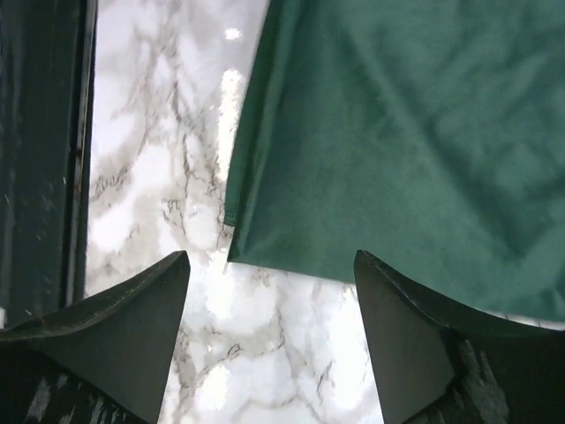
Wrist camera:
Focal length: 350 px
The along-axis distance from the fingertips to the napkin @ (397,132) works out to 121 mm.
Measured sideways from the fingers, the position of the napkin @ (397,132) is 87 mm right.
